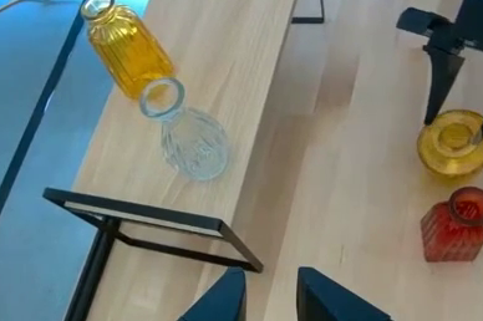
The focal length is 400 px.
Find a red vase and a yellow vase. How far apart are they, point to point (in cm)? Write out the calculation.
Red vase: pixel (453, 222), depth ≈ 37.8 cm
Yellow vase: pixel (453, 158), depth ≈ 42.2 cm
Offset across the image ≈ 7.0 cm
Depth offset = 42.2 - 37.8 = 4.4 cm
Total distance = sqrt(offset across the image^2 + depth offset^2) = sqrt(7.0^2 + 4.4^2) = 8.3 cm
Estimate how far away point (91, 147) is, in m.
0.461
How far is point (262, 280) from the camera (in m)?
0.504
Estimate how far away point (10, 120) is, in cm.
199.2
